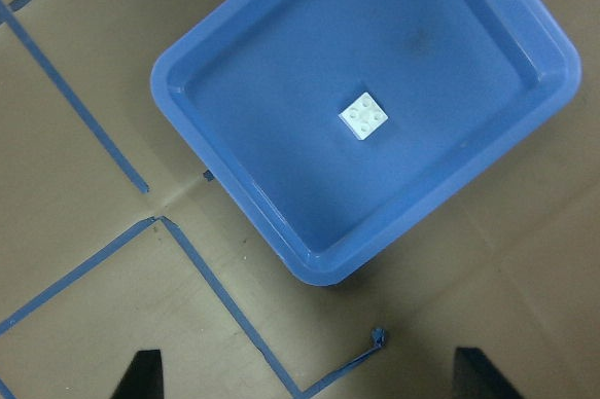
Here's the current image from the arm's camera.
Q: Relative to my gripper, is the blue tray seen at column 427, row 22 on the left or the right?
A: Right, I think.
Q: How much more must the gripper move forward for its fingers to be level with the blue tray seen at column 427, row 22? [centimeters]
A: It's 32.2 centimeters.
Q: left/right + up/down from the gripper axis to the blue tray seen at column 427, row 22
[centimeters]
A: You'd move 13.7 centimeters to the right and 18.1 centimeters up.
